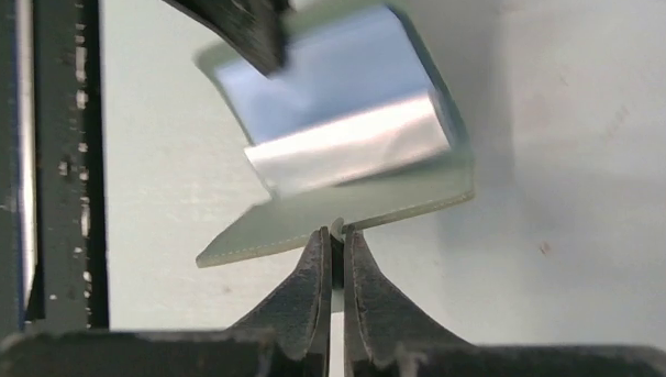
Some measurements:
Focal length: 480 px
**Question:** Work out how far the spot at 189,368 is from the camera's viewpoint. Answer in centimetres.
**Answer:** The spot at 189,368 sits about 3.2 centimetres away.

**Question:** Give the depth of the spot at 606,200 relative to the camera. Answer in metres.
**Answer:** It's about 0.188 metres away.

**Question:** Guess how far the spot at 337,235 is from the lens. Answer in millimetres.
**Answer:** Close to 143 millimetres.

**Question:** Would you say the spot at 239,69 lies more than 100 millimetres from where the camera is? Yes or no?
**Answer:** Yes

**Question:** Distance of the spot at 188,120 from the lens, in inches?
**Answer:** 10.6 inches from the camera.

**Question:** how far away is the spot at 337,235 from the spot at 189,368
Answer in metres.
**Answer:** 0.112 metres

